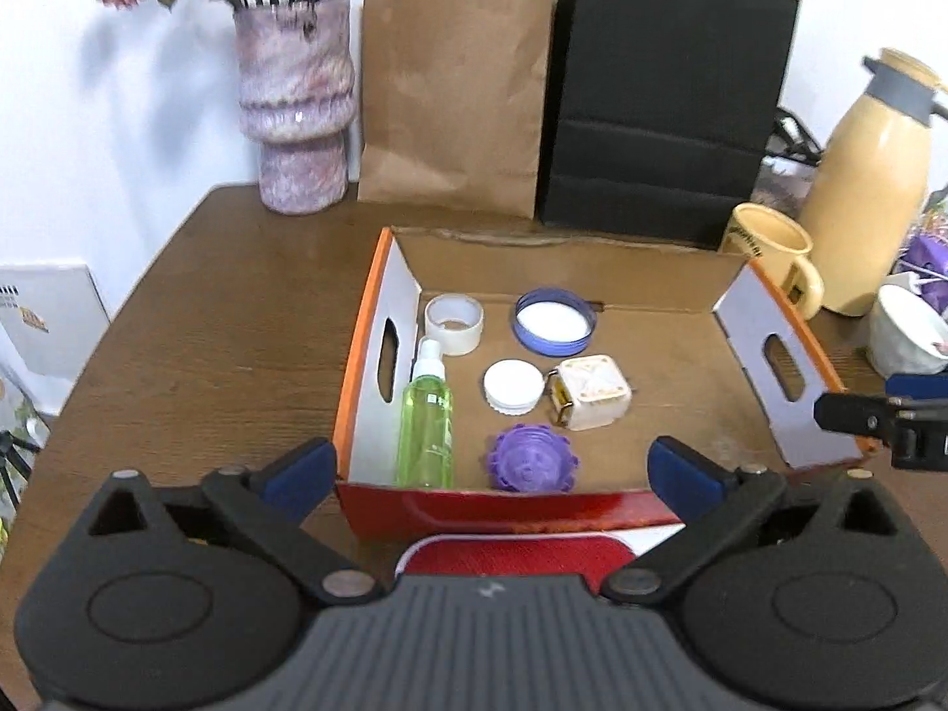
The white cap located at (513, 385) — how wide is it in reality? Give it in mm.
approximately 42 mm
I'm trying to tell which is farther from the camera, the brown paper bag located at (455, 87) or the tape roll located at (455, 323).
the brown paper bag
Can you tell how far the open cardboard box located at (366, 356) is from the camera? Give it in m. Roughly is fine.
approximately 0.28 m
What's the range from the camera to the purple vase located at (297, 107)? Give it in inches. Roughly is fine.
approximately 17 in
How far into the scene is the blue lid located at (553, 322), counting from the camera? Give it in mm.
approximately 398 mm
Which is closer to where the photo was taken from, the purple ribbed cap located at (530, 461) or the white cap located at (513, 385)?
the purple ribbed cap
